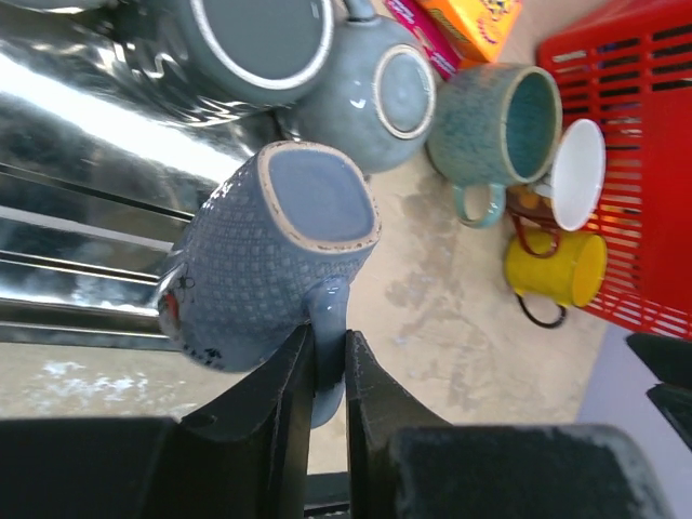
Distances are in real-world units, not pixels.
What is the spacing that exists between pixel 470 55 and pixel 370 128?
19.7 centimetres

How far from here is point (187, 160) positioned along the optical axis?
26.5 centimetres

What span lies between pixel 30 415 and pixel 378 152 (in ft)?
0.835

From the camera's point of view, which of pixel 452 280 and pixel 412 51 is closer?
pixel 412 51

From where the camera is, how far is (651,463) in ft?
2.398

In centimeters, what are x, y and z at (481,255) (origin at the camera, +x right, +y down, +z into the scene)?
(14.9, -0.8, 48.8)

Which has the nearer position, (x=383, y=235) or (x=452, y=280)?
(x=383, y=235)

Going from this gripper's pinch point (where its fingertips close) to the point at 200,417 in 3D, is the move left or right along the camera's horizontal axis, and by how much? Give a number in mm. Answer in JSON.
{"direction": "left", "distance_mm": 18}

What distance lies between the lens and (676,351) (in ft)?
1.086

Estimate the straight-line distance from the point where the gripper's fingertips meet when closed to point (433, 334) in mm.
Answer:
331

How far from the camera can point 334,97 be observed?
0.236 meters

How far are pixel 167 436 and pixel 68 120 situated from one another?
0.249 meters

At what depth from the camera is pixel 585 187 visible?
1.524 feet

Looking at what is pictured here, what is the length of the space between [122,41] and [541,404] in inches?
28.15

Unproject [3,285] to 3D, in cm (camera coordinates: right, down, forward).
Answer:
(-18.4, 1.2, 22.0)

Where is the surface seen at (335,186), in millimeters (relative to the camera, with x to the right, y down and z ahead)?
(-6, -25, 140)

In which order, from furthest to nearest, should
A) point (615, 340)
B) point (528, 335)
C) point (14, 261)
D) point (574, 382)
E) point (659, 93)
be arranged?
point (615, 340) > point (574, 382) > point (528, 335) > point (659, 93) > point (14, 261)

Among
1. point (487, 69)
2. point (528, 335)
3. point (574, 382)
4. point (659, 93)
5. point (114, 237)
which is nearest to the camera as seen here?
point (114, 237)

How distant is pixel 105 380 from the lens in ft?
0.856

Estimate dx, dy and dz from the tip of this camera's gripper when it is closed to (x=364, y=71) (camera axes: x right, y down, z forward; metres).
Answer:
(0.015, -0.130, 0.084)

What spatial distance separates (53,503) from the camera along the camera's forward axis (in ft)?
0.097

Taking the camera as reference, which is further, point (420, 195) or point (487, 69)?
point (420, 195)

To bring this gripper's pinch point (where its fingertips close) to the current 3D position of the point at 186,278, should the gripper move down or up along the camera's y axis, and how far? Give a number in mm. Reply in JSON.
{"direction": "up", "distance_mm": 19}

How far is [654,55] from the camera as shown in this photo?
383 millimetres

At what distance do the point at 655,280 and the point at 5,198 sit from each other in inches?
24.16

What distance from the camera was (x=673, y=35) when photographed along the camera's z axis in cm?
36.5

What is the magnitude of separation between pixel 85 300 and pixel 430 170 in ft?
0.997
